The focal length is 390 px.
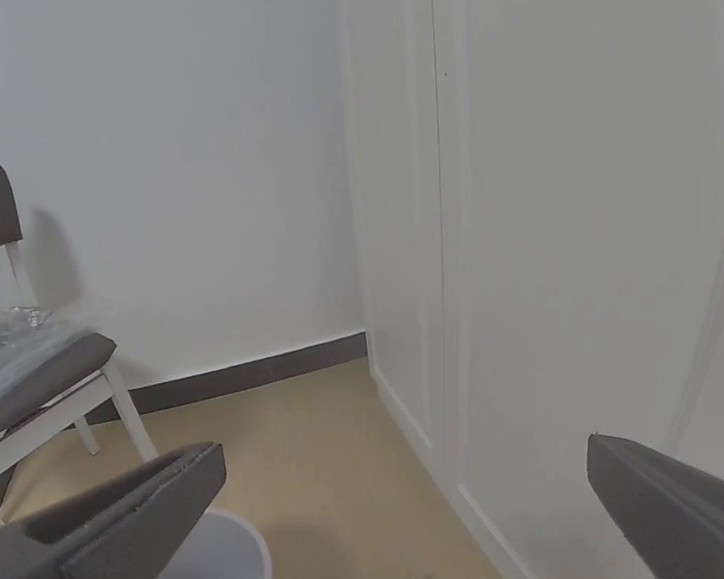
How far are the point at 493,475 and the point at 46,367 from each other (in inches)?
27.65

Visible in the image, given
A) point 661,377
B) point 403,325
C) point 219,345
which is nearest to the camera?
point 661,377

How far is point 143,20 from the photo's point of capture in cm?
72.4

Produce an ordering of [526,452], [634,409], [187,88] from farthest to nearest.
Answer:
[187,88]
[526,452]
[634,409]

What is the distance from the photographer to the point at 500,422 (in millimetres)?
474

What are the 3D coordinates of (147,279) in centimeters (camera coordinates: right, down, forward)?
(-55.7, -1.7, 96.4)

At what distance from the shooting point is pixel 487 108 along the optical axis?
13.84 inches

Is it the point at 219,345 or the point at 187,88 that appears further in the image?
the point at 219,345

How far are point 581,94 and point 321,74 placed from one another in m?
0.821

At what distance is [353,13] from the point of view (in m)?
0.610

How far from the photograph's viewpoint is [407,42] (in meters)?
0.459

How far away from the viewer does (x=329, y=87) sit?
928 mm

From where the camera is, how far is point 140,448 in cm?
69.4

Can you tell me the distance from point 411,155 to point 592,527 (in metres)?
0.507

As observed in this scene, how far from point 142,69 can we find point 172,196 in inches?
12.33

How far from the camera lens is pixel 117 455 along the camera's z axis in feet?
3.078

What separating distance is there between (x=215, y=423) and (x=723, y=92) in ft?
3.895

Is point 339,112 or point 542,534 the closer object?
point 542,534

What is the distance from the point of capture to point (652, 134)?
198mm

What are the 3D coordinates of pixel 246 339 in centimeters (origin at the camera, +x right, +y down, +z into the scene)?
(-33.3, 14.4, 112.0)

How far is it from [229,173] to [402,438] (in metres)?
0.782

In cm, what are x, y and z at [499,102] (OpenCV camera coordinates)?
(12.9, -17.6, 33.2)

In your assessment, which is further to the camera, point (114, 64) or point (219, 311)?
point (219, 311)
